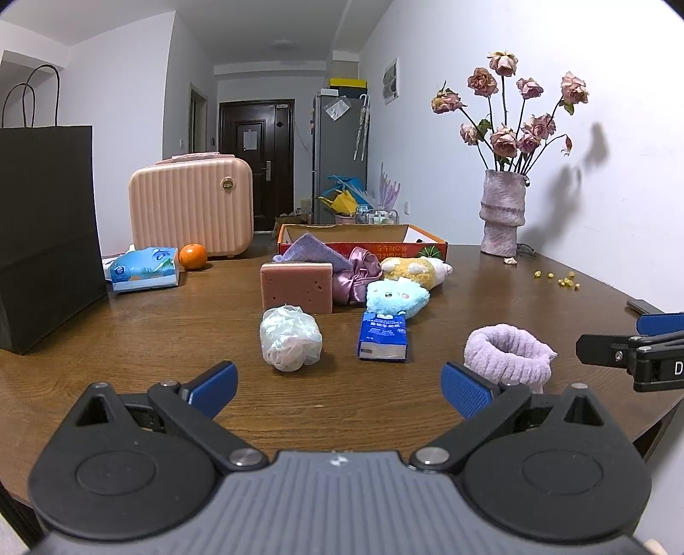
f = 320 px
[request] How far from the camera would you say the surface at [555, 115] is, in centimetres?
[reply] ~72.7 centimetres.
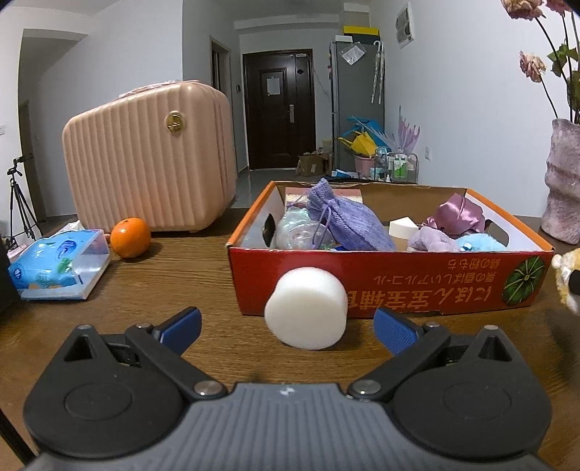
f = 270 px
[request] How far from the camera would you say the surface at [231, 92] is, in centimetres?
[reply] ~353.1 centimetres.
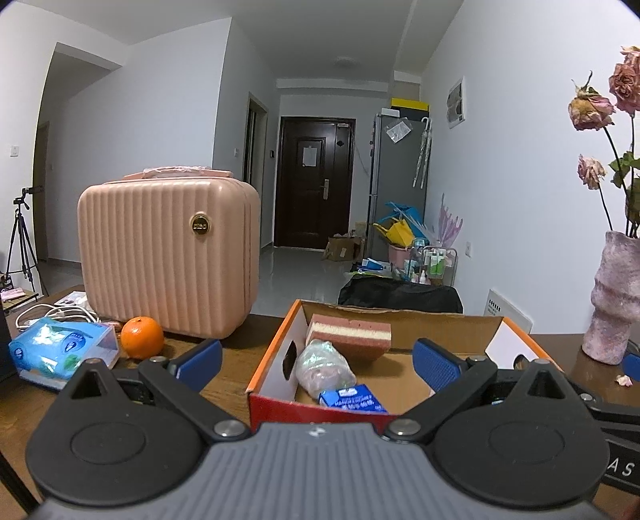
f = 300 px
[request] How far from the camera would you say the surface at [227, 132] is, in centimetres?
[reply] ~263.1 centimetres.
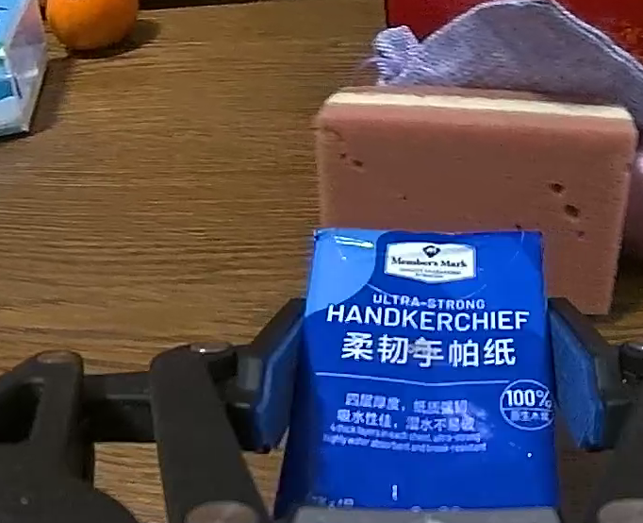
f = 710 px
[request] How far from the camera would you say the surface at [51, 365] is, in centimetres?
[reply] ~9.7 centimetres.
